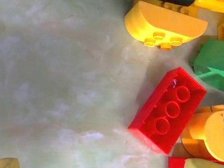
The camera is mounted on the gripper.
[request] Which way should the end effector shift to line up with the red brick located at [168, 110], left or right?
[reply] Right.
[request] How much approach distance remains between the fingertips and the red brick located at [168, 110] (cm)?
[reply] 9 cm.
